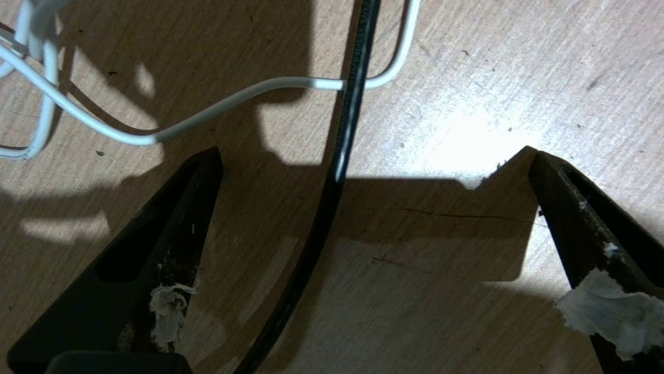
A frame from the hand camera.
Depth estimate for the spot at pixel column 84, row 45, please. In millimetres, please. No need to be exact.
125

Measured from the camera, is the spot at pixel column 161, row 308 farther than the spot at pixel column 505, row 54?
no

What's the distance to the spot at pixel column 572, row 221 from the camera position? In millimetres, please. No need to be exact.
99

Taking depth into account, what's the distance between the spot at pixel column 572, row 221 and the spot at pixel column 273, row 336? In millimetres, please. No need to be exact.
101

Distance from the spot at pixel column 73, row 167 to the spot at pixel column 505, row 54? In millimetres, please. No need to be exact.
147

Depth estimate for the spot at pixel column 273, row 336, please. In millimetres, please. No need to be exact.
139

